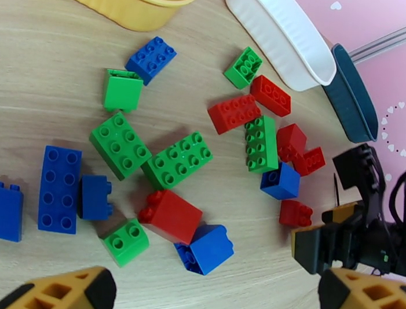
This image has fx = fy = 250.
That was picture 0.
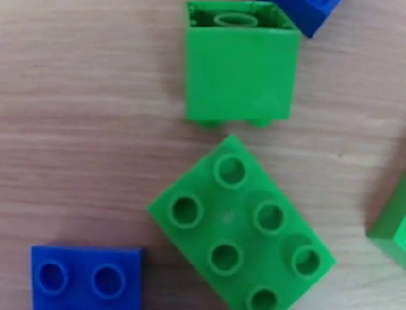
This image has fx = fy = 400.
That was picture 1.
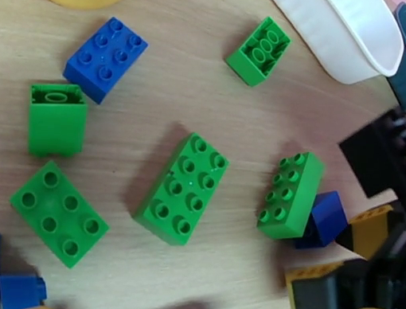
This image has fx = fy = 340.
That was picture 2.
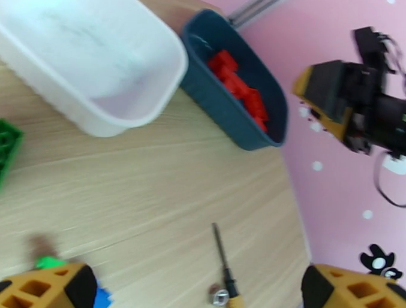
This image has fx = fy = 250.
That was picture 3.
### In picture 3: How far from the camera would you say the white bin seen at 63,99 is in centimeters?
19.9

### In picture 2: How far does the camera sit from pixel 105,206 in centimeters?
18.9

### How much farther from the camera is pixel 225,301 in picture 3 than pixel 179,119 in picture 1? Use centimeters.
15.7

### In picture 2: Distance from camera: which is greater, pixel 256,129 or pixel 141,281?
pixel 256,129

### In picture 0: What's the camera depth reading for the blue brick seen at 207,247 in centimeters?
19.7

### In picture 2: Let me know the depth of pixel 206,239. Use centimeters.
21.8

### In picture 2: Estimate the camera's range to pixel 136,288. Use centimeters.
18.5

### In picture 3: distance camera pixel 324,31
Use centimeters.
47.6

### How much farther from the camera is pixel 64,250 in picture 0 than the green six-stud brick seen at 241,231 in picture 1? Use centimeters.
5.3

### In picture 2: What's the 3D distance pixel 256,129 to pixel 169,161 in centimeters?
8.5

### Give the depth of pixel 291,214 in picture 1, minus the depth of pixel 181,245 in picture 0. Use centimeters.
-10.3

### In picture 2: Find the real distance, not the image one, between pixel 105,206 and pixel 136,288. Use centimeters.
5.2

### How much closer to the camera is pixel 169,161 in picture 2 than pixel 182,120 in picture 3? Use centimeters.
13.4

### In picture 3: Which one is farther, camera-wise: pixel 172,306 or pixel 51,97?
pixel 172,306

